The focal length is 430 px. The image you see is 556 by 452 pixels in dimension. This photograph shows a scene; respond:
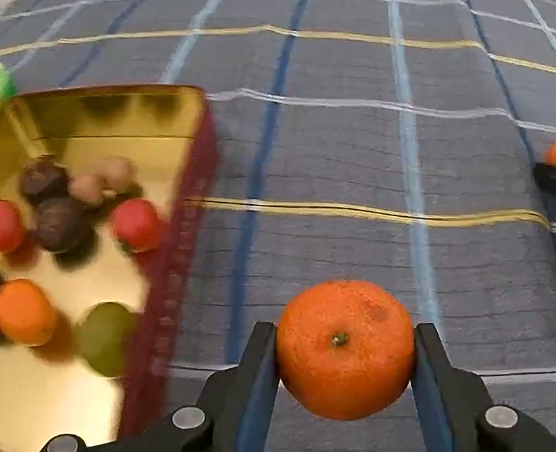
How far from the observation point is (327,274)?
0.240 metres

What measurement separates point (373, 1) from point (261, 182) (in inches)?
12.06

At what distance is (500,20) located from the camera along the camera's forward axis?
0.431 metres

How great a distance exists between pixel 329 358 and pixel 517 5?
57.9 centimetres

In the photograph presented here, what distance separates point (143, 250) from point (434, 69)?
29.3cm

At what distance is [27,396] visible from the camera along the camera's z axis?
8.08 inches

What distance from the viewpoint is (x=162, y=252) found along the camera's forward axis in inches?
7.95

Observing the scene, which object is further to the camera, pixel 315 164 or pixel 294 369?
pixel 315 164

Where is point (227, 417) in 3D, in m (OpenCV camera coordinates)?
(-0.011, 0.039, 0.082)

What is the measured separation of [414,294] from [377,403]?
137mm

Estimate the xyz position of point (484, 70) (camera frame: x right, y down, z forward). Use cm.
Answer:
(19.1, -14.9, 35.7)

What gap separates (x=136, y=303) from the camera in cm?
23.8

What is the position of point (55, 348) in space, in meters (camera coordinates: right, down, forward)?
(-0.132, 0.069, 0.222)

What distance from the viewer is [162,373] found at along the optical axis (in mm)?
201

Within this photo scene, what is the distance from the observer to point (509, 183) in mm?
274

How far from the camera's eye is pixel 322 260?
0.245 m

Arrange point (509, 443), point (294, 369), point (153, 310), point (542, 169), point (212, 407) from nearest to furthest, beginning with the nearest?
point (509, 443), point (212, 407), point (294, 369), point (153, 310), point (542, 169)

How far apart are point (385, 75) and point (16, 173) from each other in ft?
1.050

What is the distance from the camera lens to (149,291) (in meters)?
0.187

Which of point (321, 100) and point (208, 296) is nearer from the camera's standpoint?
point (208, 296)

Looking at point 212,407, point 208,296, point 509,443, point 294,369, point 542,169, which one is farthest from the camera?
point 542,169

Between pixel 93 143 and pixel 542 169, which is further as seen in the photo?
pixel 93 143

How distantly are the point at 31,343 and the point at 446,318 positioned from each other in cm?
23.0
